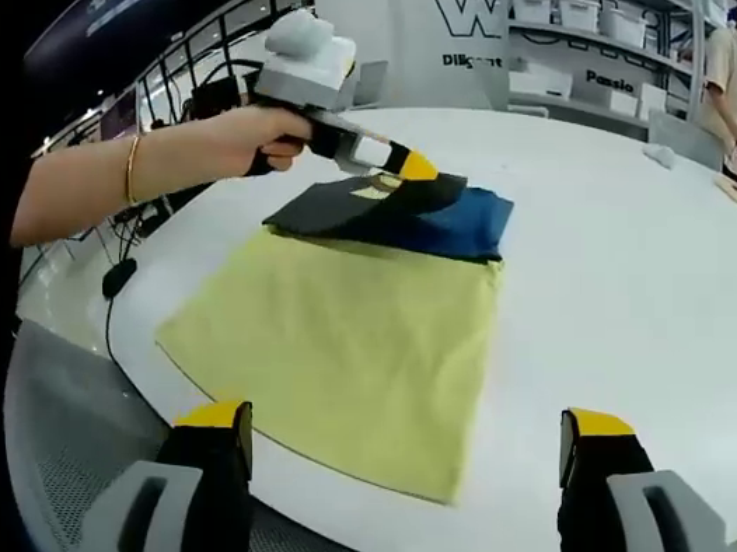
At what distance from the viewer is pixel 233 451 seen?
0.070 m

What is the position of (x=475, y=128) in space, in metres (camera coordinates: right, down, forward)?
(0.292, -0.418, 0.716)

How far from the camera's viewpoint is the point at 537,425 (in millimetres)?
169

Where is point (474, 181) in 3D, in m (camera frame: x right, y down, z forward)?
(0.175, -0.160, 0.456)

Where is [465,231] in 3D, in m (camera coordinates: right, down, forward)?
(0.117, -0.054, 0.341)

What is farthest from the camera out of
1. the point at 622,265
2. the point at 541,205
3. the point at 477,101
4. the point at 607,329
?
the point at 477,101

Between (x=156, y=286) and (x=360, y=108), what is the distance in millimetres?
2051

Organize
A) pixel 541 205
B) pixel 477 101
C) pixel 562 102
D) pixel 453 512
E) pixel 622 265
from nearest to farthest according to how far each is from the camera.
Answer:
pixel 453 512, pixel 622 265, pixel 541 205, pixel 562 102, pixel 477 101

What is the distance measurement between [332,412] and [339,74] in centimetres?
25.3

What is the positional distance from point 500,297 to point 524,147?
0.500 m

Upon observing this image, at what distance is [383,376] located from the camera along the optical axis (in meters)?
0.226

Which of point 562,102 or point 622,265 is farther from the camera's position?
point 562,102

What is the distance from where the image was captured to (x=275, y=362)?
9.96 inches

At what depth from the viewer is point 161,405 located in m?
0.229

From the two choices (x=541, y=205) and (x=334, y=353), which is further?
(x=541, y=205)

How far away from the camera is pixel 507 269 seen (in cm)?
29.1

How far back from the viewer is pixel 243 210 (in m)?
0.515

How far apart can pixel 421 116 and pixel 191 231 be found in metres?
0.770

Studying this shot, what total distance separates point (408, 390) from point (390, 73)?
270.8cm

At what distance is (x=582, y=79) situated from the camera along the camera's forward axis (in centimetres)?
156.7

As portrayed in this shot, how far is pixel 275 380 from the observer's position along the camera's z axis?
0.239 metres

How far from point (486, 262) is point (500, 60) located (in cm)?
254.9
